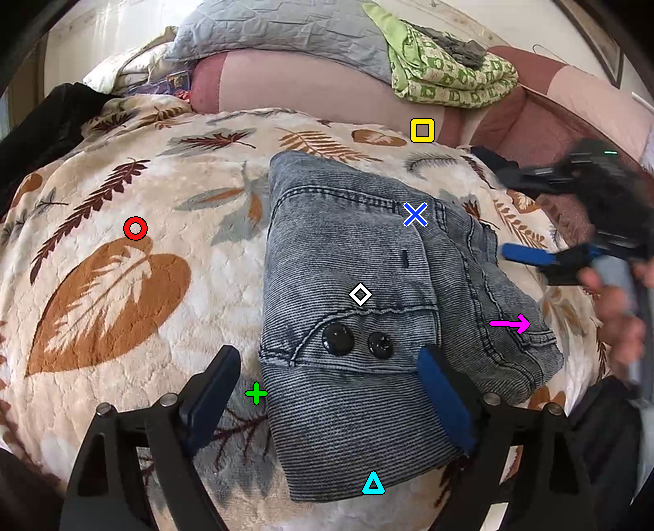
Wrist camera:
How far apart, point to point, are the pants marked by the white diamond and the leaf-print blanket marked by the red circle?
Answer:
7.9 inches.
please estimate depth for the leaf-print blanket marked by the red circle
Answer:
6.8 inches.
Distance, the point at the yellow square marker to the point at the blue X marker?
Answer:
23.6 inches.
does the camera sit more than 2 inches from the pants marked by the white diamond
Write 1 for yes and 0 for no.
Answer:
1
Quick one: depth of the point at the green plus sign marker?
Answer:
4.6 inches.
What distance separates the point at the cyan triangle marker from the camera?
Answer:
2.7 inches.
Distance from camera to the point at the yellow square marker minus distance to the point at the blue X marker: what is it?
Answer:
16.2 inches.
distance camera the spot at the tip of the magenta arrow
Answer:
5.2 inches.
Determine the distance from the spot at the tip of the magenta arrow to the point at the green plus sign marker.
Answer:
7.1 inches.
